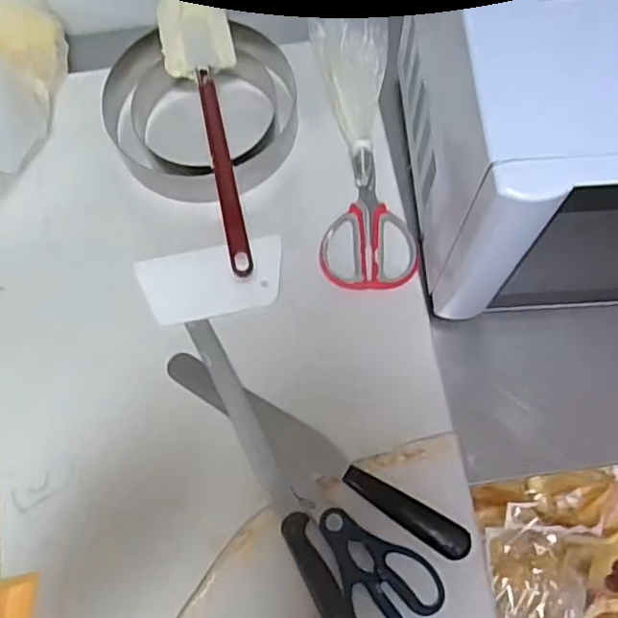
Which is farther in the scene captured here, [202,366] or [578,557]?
[578,557]

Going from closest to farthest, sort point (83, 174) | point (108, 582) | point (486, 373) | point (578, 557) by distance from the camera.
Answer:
point (108, 582) → point (486, 373) → point (83, 174) → point (578, 557)

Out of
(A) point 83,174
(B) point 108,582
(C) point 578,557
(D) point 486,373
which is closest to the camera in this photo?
(B) point 108,582

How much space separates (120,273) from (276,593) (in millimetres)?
344

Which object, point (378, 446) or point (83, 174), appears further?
point (83, 174)

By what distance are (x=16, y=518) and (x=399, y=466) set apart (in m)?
0.35

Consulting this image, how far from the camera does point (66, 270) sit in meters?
0.66

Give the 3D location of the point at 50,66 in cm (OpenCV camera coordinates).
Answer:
(-29.5, -27.7, 72.9)

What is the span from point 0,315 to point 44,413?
0.11m

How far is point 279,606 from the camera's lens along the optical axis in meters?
0.54

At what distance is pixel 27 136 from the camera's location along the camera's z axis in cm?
67.1

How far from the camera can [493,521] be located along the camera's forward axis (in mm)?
861

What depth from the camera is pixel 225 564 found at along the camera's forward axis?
0.56 meters

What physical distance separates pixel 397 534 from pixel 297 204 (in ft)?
1.12

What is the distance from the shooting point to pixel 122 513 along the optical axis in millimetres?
584

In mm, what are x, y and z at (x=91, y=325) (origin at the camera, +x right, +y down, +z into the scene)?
(-218, 17, 641)

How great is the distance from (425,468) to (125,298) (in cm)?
33.7

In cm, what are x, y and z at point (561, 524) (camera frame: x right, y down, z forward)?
(32.8, 28.0, 82.9)

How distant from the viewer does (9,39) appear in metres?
0.69

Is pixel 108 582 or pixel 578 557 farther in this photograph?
pixel 578 557

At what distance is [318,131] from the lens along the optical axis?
70.2 centimetres

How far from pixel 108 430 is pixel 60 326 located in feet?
0.39

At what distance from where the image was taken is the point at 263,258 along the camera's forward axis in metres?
0.65
